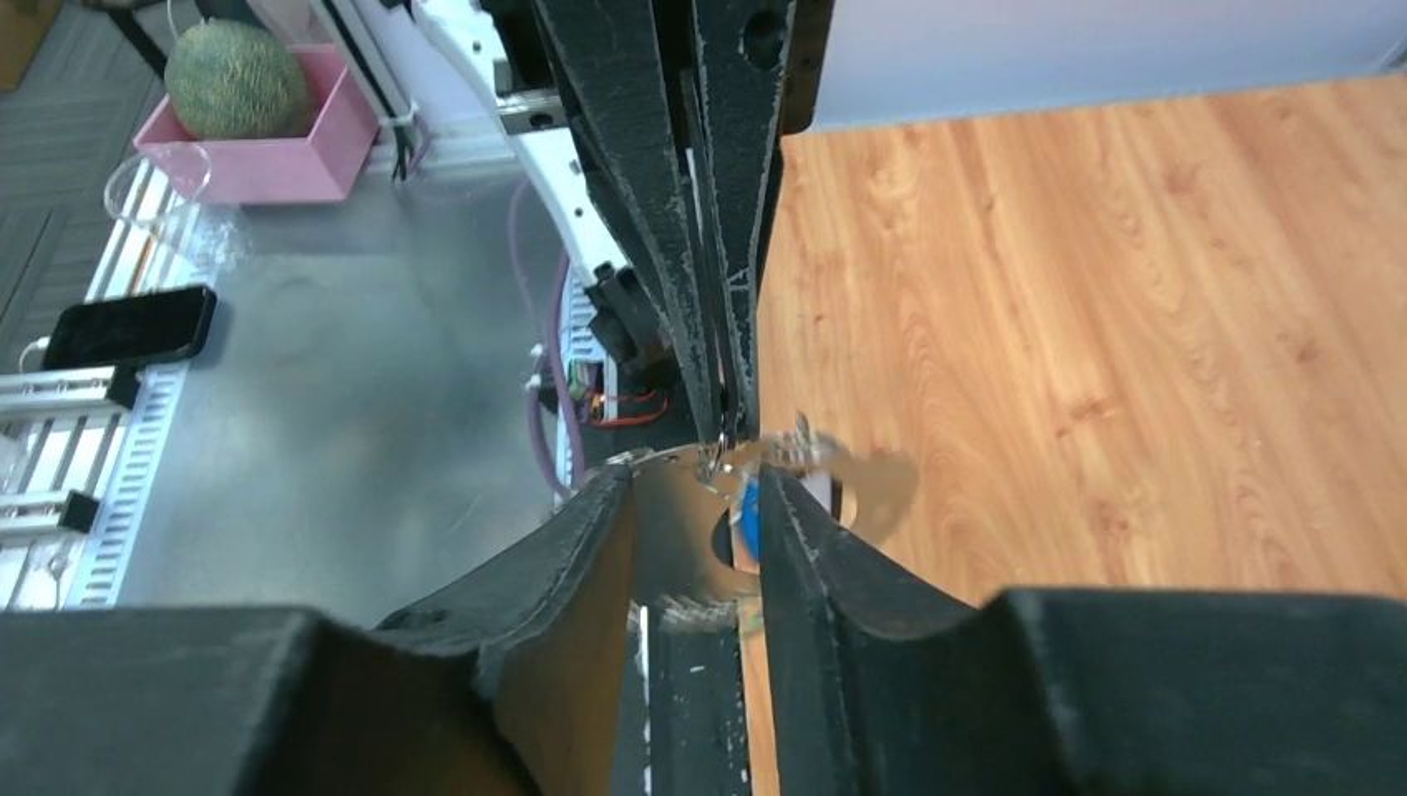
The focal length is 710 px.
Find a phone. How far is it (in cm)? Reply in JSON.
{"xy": [143, 330], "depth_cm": 63.1}
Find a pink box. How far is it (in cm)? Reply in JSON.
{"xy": [276, 169], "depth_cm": 65.8}
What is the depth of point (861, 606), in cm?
7.4
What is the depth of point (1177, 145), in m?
0.658
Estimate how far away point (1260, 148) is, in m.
0.649
